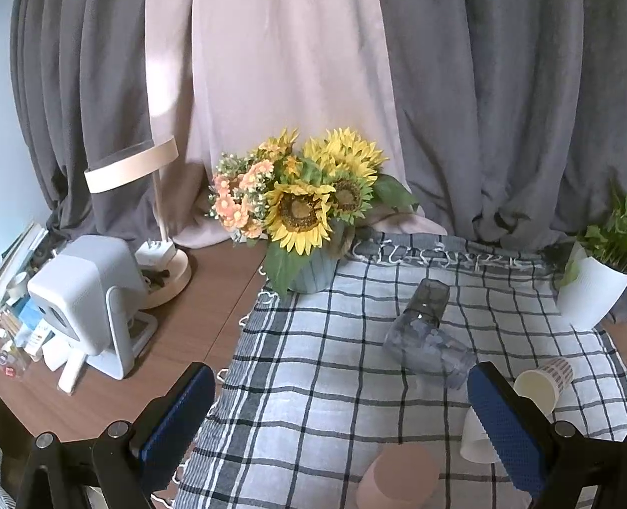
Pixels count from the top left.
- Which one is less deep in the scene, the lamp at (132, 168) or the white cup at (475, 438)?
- The white cup is nearer the lens.
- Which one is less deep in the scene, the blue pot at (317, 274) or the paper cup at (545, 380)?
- The paper cup is nearer the lens.
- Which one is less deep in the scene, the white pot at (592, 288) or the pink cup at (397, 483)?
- The pink cup is nearer the lens.
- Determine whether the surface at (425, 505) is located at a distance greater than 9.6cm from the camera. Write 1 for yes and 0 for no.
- 1
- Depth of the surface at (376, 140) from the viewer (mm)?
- Roughly 521mm from the viewpoint.
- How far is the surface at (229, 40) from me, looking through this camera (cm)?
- Looks like 42.4cm.
